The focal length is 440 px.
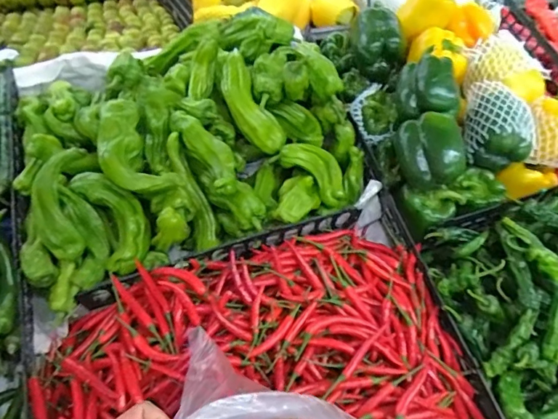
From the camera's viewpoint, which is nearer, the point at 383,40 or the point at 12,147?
the point at 12,147

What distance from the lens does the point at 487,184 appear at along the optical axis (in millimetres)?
685

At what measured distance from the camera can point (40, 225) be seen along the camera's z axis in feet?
1.875

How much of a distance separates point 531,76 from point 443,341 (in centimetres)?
45.4

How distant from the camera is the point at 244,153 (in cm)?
73.6

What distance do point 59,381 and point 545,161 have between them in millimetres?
735

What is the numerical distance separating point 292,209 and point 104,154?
262 mm

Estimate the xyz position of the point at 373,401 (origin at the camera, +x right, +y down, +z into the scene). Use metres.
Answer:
(0.106, 0.215, 0.495)

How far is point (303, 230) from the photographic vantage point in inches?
24.52

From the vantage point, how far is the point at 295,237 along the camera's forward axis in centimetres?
61.8

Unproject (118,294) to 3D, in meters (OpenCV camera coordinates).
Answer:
(-0.198, 0.104, 0.546)

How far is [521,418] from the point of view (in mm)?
492

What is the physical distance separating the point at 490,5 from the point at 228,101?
0.625m

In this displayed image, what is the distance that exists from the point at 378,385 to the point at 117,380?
0.967 ft

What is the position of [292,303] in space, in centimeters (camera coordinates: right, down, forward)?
(1.7, 11.7, 54.8)

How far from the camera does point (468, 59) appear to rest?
73.9 centimetres

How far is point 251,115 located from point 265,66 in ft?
0.330

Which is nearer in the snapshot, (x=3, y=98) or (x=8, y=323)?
(x=8, y=323)

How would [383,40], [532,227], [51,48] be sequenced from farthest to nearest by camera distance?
[51,48] > [383,40] > [532,227]

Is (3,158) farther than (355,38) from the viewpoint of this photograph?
No

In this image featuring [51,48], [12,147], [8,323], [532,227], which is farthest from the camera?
[51,48]

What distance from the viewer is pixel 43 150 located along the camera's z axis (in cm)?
58.8

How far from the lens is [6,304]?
20.87 inches
